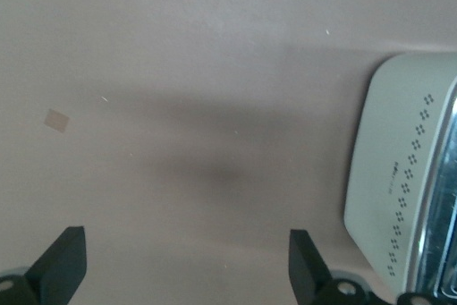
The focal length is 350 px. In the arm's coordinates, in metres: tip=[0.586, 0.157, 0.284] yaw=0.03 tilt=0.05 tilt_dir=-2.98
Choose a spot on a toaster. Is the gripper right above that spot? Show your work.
Toaster: at (408, 164)
Going straight down, the gripper lands at: (214, 130)
Offset right in the image ≈ 0.177 m
Offset up in the image ≈ -0.007 m
Image right, in the arm's axes = (cos(yaw), sin(yaw)) = (cos(0.03), sin(0.03)) = (1.000, 0.030)
Image up, in the arm's axes = (-sin(yaw), cos(yaw)) = (-0.030, 1.000)
Move = offset right * image right + offset up * image up = 0.177 * (1.000, 0.030) + (-0.007) * (-0.030, 1.000) = (0.177, -0.002) m
Target = tip + move = (0.586, 0.157) + (0.177, -0.002) = (0.763, 0.155) m
Length of the move = sqrt(0.177^2 + (-0.002)^2) = 0.177 m
Lined up (within 0.02 m)? 0.177 >= 0.02, so no
